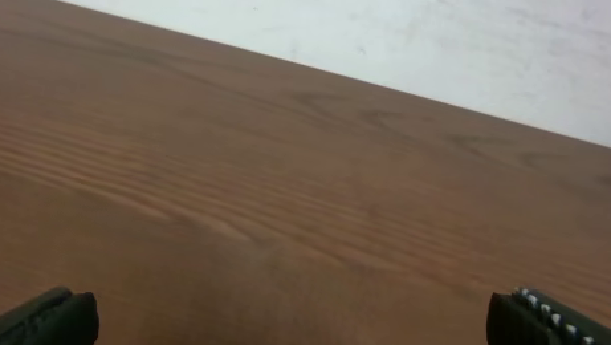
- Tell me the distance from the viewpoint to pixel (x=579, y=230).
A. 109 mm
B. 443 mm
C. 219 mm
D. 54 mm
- B
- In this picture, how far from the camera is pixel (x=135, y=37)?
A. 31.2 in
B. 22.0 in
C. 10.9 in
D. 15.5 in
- B
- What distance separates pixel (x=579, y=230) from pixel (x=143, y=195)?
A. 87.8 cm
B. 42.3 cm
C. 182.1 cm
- B
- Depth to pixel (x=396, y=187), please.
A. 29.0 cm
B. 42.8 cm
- B
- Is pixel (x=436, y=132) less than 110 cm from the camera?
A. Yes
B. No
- A
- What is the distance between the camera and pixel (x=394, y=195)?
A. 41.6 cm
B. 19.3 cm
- A
